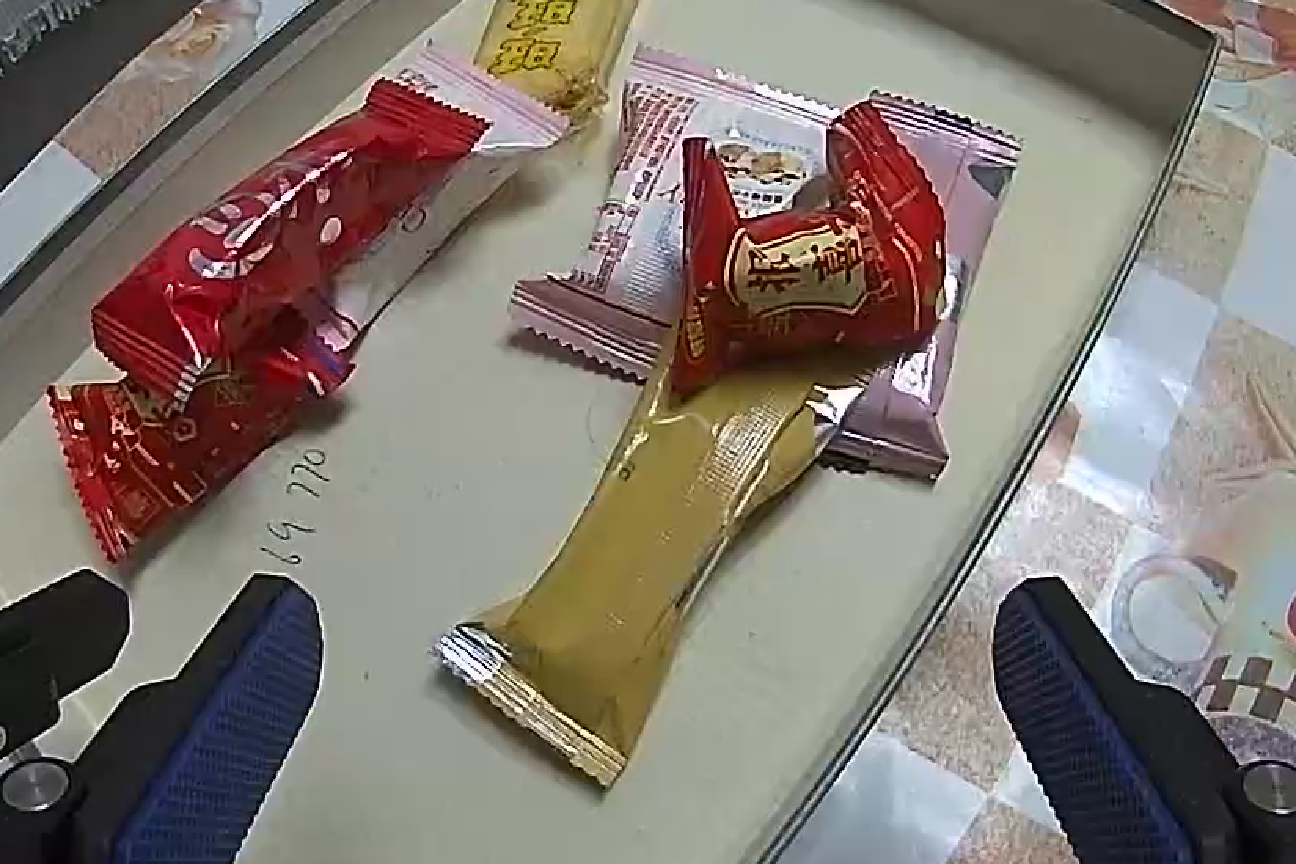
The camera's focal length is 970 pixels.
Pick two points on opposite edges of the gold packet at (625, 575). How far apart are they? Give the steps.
Actual span ≈ 8.3 cm
Edges: (517, 723), (785, 360)
Span in pixels = √((785 - 517)² + (723 - 360)²) = 451 px
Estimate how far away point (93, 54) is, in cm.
78.8
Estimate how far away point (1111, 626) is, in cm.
16.8
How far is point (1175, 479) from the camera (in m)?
0.182
